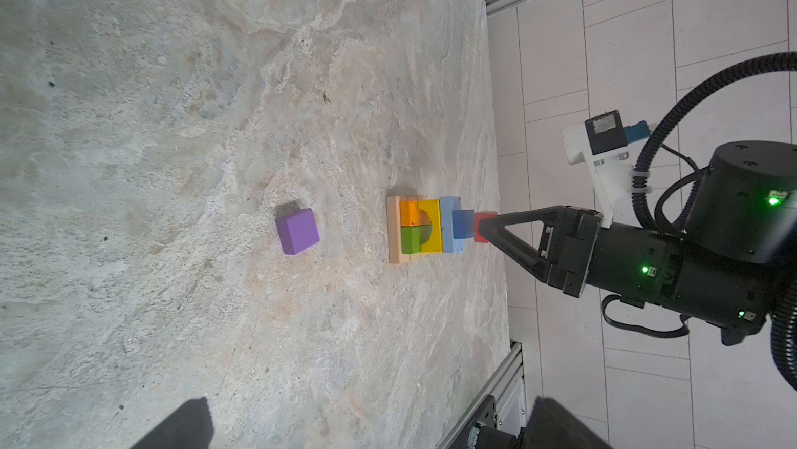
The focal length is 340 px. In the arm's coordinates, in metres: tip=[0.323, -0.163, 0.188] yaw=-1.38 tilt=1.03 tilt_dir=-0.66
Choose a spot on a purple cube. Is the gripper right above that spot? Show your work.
Purple cube: pixel (297, 226)
Spot straight below the gripper: (128, 341)
Error right in the picture ≈ 0.110 m
Error up in the picture ≈ 0.072 m
Picture right, in the arm's axes = (cos(yaw), sin(yaw)) = (cos(-1.38), sin(-1.38)) = (0.190, -0.982)
Picture up, in the arm's axes = (-sin(yaw), cos(yaw)) = (0.982, 0.190)
Move = error right × picture right + error up × picture up = 0.110 × (0.190, -0.982) + 0.072 × (0.982, 0.190) = (0.092, -0.094) m
Target = tip + move = (0.323, -0.163) + (0.092, -0.094) = (0.415, -0.257) m
Distance to move = √(0.092² + (-0.094)²) = 0.132 m
Lined up (within 0.02 m)? 0.132 ≥ 0.02, so no
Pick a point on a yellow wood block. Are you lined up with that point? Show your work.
Yellow wood block: pixel (430, 206)
Spot straight below the gripper: (128, 341)
Error right in the picture ≈ 0.280 m
Error up in the picture ≈ 0.106 m
Picture right, in the arm's axes = (cos(yaw), sin(yaw)) = (cos(-1.38), sin(-1.38)) = (0.190, -0.982)
Picture up, in the arm's axes = (-sin(yaw), cos(yaw)) = (0.982, 0.190)
Move = error right × picture right + error up × picture up = 0.280 × (0.190, -0.982) + 0.106 × (0.982, 0.190) = (0.157, -0.255) m
Target = tip + move = (0.323, -0.163) + (0.157, -0.255) = (0.480, -0.418) m
Distance to move = √(0.157² + (-0.255)²) = 0.299 m
Lined up (within 0.02 m)? 0.299 ≥ 0.02, so no
